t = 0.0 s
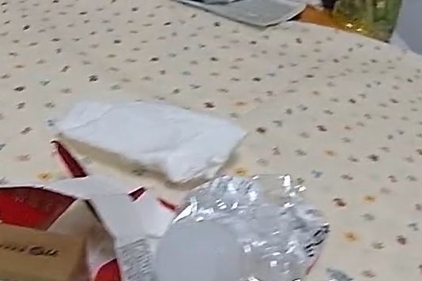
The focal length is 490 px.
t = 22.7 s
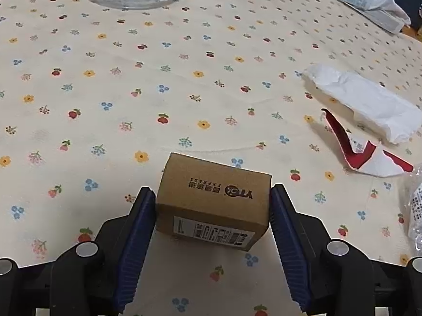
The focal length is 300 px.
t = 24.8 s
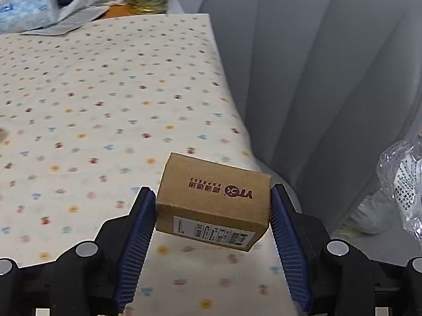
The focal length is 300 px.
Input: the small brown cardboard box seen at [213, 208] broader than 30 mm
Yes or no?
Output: yes
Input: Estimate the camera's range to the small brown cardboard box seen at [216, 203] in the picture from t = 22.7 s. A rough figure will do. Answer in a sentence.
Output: The camera sees the small brown cardboard box seen at [216, 203] in the picture from t = 22.7 s at a depth of 112 mm.
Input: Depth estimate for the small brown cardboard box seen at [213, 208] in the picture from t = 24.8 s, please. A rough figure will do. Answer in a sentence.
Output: Seen from the camera, the small brown cardboard box seen at [213, 208] in the picture from t = 24.8 s lies at a depth of 110 mm.
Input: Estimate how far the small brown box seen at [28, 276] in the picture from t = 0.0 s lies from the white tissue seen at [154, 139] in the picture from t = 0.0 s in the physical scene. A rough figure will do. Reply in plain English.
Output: Straight-line distance, the white tissue seen at [154, 139] in the picture from t = 0.0 s to the small brown box seen at [28, 276] in the picture from t = 0.0 s: 124 mm.
